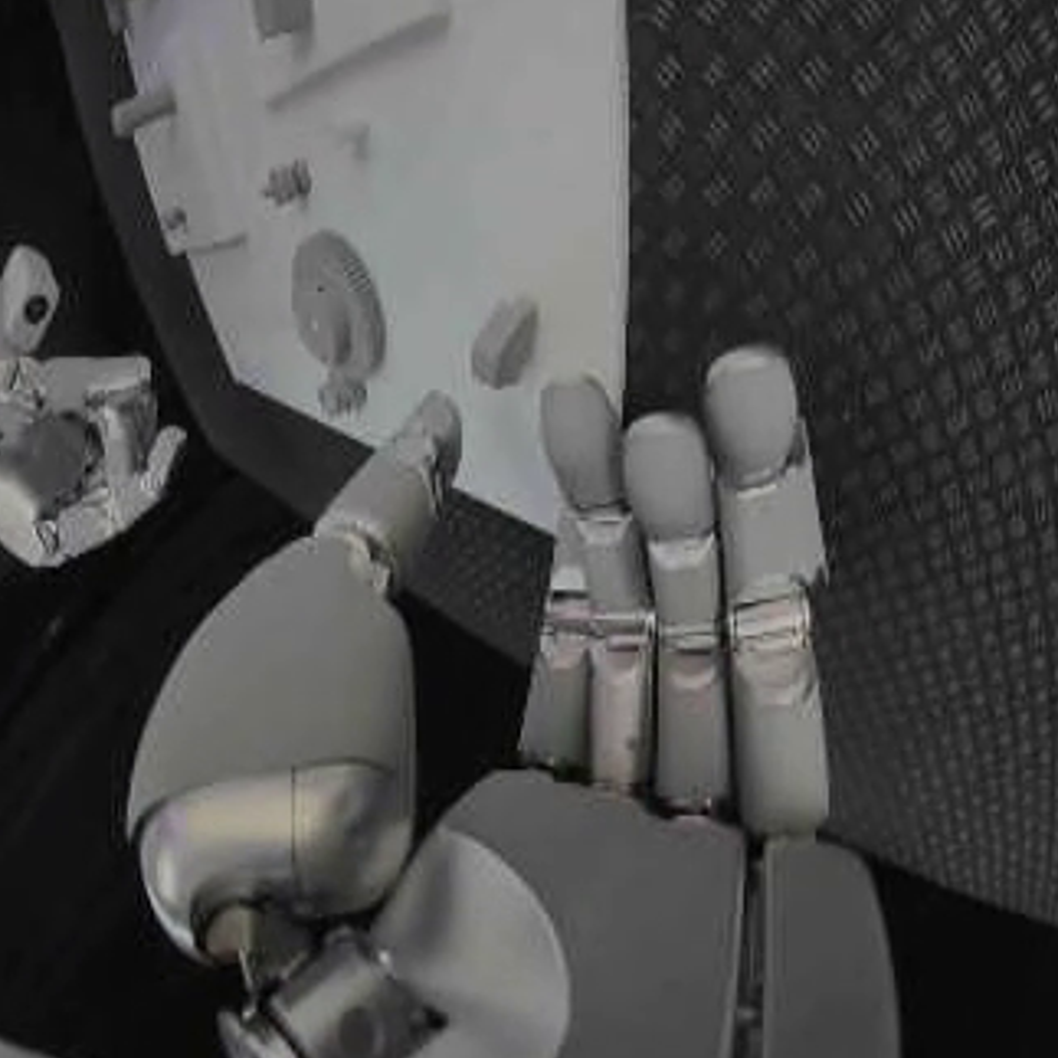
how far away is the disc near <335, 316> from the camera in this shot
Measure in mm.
Maybe 180 millimeters.
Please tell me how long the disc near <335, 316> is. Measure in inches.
Looks like 3 inches.
